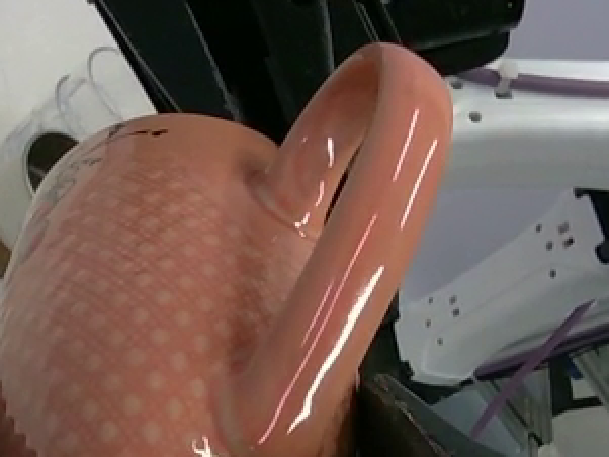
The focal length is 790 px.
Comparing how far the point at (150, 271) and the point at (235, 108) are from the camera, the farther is the point at (235, 108).
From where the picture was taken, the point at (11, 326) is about 0.131 metres away.
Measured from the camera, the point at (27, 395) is 0.116 metres away.
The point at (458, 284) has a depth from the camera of 0.618 metres.
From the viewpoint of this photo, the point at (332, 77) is 0.150 metres away.
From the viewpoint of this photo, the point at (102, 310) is 0.120 metres away.
